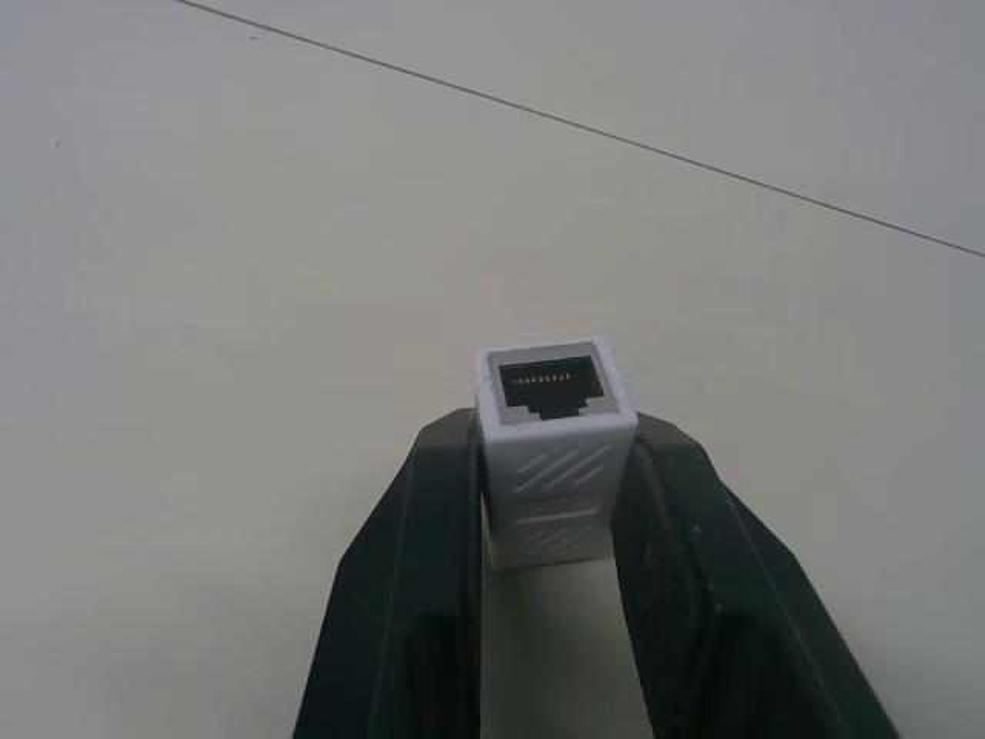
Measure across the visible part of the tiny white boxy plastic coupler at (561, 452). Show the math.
Physical span ≈ 1.9 cm
Opposite edges: (485, 460), (629, 446)
Span in the image = sqrt((629 - 485)^2 + (460 - 446)^2) = 145 px
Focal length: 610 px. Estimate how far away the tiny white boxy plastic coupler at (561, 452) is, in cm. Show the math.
Depth = focal length * physical span / span in the image = 610 * 1.9 / 145 = 8.0 cm
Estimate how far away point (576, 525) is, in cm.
9.2
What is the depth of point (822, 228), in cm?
15.8
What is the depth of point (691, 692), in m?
0.06
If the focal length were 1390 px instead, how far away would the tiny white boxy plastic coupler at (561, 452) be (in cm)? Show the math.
Depth = focal length * physical span / span in the image = 1390 * 1.9 / 145 = 18.2 cm
